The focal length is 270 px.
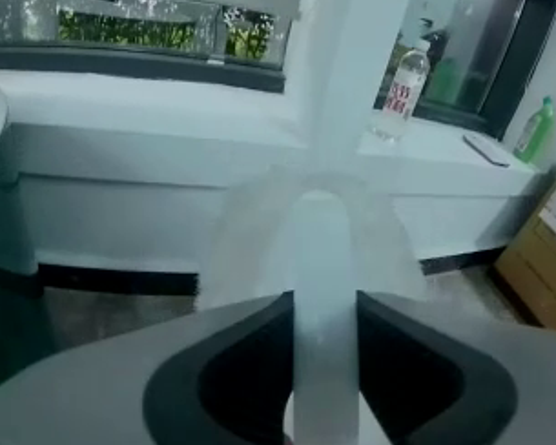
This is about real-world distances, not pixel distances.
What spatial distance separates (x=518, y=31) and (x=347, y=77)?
906 millimetres

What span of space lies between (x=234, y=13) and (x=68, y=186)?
1.601 feet

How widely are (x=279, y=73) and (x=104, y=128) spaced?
0.431m

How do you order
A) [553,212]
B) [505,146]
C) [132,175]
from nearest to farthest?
[132,175] → [553,212] → [505,146]

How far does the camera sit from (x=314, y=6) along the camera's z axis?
1.335 ft

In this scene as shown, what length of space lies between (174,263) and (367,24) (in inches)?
23.12

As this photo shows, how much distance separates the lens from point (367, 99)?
15.52 inches

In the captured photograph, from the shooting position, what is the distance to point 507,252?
769mm

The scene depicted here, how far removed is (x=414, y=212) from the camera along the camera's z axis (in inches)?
24.85

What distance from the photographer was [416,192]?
1.858 feet

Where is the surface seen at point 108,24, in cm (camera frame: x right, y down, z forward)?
(-41.0, -42.5, 48.7)

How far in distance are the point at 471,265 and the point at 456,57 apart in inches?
30.74

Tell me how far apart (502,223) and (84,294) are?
1.249 m

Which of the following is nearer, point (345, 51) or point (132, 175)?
point (345, 51)

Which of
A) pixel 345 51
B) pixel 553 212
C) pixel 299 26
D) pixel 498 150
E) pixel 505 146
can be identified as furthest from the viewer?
pixel 505 146

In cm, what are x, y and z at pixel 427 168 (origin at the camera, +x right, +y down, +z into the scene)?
(31.8, -10.6, 52.5)

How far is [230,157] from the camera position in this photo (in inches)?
17.09

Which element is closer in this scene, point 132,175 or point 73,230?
point 132,175

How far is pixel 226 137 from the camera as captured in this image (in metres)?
0.420

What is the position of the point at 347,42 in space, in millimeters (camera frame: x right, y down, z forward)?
(95, -255, 328)

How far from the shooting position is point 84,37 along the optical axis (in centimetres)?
49.8

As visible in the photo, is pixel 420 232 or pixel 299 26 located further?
pixel 420 232

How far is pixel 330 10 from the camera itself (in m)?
0.343
